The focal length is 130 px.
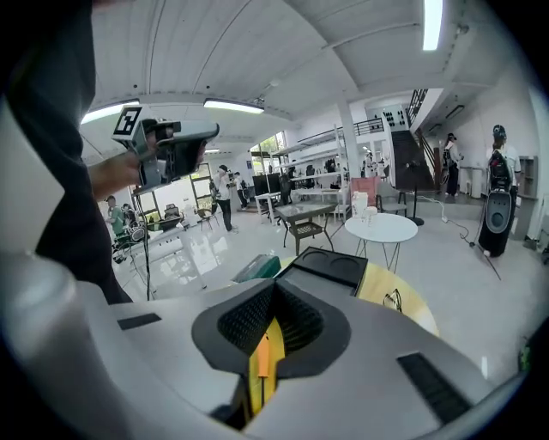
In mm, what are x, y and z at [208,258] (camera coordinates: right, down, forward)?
(-1339, 854, 2394)

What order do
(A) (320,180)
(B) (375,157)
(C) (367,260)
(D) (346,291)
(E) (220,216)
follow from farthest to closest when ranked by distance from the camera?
(B) (375,157)
(E) (220,216)
(A) (320,180)
(C) (367,260)
(D) (346,291)

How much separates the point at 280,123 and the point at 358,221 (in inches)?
160.68

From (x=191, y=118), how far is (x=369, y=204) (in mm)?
4339

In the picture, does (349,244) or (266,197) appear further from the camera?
(266,197)

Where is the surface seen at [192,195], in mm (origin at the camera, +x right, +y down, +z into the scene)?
(-3802, -938, 5370)

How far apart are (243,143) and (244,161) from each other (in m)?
1.569

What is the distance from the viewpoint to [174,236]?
3.811ft

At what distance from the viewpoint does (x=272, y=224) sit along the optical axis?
3.377 m

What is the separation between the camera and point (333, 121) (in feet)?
20.957

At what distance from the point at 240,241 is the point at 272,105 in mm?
3369

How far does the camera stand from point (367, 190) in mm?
2403

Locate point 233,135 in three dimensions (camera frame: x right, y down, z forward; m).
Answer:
(-1.475, -2.865, 4.090)

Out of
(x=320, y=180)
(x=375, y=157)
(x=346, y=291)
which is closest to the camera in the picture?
(x=346, y=291)

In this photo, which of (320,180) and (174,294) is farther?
(320,180)

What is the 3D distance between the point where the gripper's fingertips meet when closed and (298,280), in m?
0.259

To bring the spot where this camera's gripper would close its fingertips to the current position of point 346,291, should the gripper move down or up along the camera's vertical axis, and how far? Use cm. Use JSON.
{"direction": "down", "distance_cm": 12.0}

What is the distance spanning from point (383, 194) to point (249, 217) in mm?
3875

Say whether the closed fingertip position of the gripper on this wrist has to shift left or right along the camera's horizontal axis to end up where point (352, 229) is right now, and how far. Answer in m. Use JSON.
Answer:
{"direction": "right", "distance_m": 0.528}

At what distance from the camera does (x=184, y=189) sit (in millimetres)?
5154

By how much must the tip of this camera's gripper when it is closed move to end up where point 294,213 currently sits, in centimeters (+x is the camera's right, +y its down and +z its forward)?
(22.9, -8.0, 136.5)

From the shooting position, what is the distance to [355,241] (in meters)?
1.862

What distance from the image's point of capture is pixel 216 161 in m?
5.533

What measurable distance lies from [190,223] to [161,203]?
1593mm

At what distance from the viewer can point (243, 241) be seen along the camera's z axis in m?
2.771

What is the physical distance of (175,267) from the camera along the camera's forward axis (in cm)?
220.5
